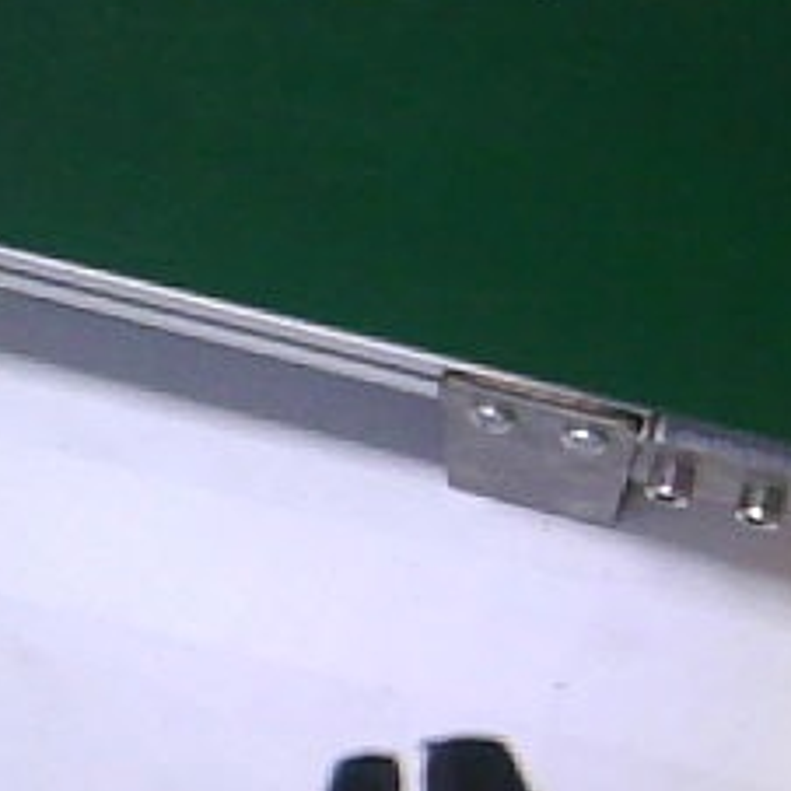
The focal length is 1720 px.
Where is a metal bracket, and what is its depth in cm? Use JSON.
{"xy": [533, 446], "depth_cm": 29.5}
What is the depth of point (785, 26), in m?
0.291
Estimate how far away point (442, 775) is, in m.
0.109
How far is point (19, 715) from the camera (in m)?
0.330
